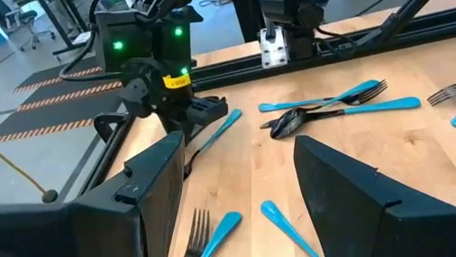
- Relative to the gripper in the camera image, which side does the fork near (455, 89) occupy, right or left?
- Right.
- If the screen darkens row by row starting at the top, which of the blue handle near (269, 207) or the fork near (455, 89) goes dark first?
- The fork.
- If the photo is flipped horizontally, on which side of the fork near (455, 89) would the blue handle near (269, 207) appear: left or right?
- Right.
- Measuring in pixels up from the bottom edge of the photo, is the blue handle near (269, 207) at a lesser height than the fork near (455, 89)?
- Yes.
